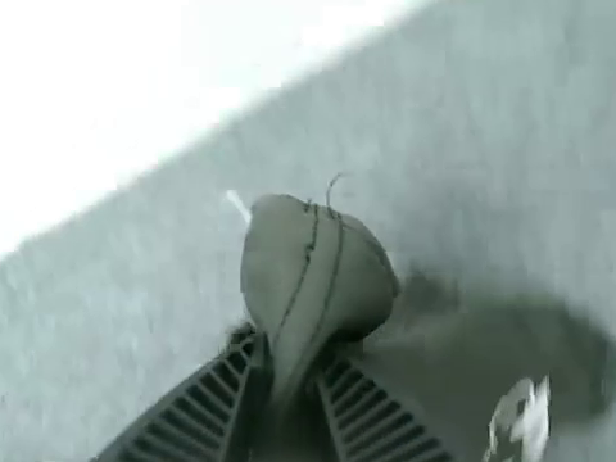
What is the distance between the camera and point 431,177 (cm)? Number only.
43.6
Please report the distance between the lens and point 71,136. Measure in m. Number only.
0.458
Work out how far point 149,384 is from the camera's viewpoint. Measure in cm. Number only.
41.0
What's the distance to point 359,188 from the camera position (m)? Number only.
0.447
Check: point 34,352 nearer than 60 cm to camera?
yep
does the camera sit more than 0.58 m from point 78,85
nope
